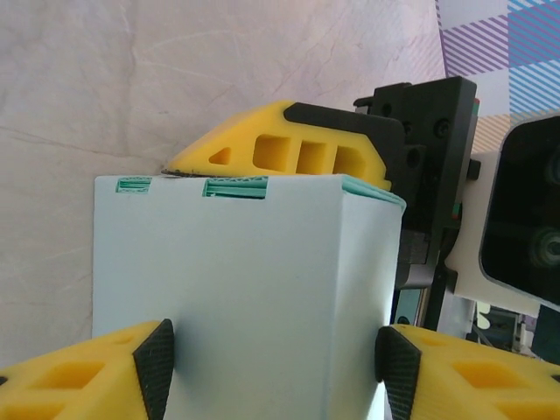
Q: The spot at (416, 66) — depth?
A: 42.0 centimetres
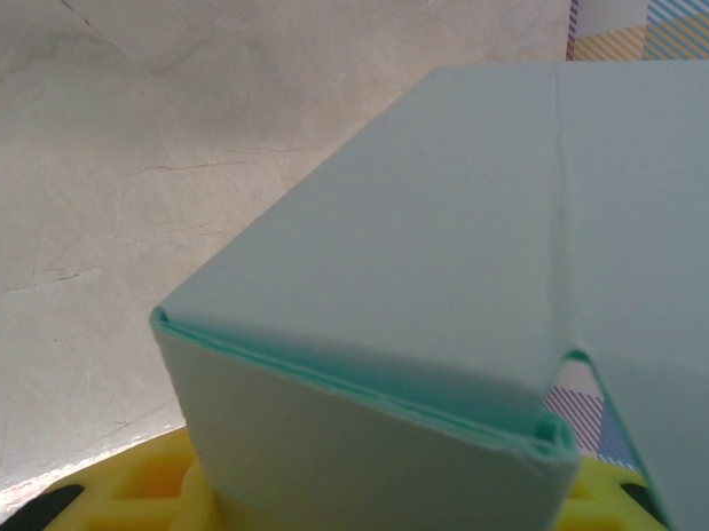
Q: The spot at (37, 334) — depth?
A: 18.9 centimetres
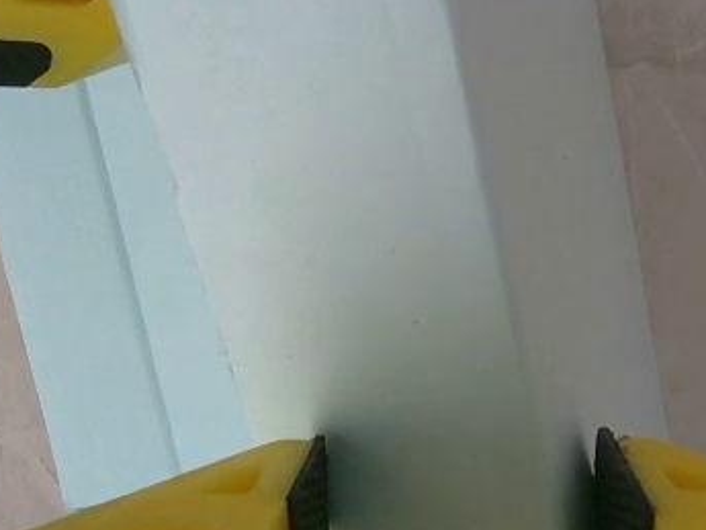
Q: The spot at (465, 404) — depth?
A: 8.1 centimetres
